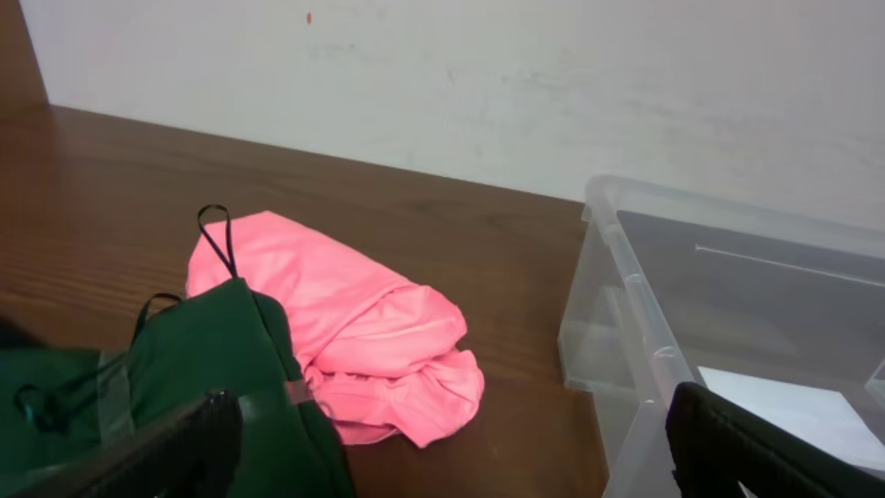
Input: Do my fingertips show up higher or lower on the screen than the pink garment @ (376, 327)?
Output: lower
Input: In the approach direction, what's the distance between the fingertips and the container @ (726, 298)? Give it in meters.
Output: 0.24 meters
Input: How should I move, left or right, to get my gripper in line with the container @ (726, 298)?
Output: right
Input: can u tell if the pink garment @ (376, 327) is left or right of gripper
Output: left
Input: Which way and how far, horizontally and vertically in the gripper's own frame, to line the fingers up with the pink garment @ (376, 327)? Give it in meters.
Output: 0.04 meters to the left / 0.09 meters down
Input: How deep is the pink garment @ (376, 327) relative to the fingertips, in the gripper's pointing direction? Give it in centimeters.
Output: 15 centimeters
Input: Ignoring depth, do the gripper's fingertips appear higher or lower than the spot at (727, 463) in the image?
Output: higher
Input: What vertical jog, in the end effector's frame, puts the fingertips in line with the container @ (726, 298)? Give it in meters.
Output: 0.13 meters down
